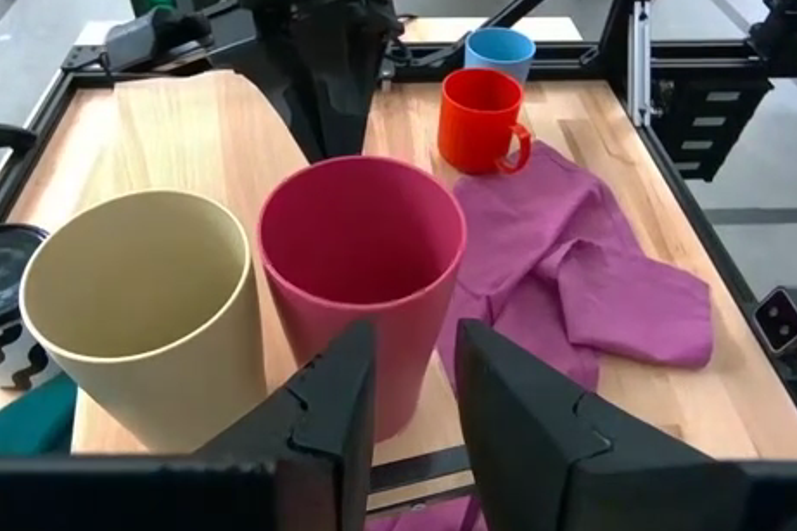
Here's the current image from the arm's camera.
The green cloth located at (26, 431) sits 37.1 centimetres from the camera.
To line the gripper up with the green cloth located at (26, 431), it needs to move 24.3 centimetres to the left.
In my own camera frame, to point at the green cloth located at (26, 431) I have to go down.
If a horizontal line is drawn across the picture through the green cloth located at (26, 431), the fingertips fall above it.
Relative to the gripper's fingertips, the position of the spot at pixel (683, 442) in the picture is lower.
